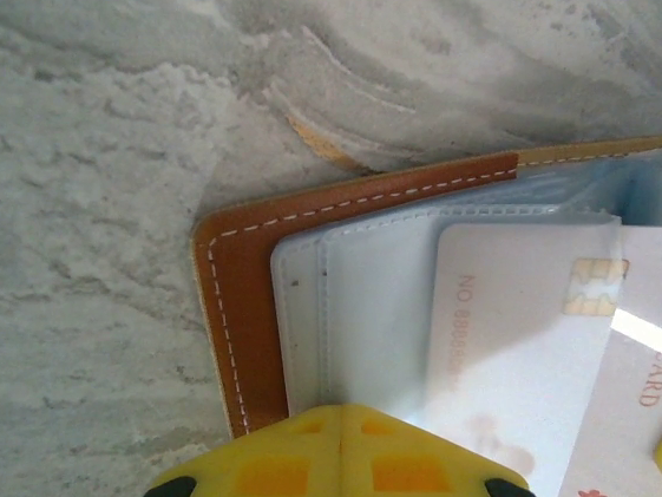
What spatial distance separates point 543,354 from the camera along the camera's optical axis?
3.36 inches

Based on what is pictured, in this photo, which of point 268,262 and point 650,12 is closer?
point 268,262

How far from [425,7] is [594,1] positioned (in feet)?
0.139

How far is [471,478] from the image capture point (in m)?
0.062

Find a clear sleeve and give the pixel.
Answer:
(364, 315)

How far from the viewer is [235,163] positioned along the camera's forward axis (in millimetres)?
64

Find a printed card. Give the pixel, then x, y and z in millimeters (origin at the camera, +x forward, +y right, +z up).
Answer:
(646, 375), at (86, 60, -24)

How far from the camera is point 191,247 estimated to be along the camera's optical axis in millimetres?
65

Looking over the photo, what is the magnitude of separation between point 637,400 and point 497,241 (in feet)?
0.152

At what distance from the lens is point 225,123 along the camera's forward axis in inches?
2.41

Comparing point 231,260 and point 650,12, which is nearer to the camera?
point 231,260

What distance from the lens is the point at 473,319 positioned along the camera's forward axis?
0.272 ft

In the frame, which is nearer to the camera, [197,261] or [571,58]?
[197,261]

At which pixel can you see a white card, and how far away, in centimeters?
(516, 328), 8.3 centimeters

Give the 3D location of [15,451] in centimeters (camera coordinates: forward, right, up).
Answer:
(6.5, -4.5, -2.9)

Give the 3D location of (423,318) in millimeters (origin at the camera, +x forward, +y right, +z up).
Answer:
(85, 17, -13)

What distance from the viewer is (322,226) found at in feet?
0.235

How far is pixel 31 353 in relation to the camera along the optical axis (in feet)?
0.198

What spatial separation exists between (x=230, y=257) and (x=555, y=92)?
0.073 metres

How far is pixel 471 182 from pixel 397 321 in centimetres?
2.8
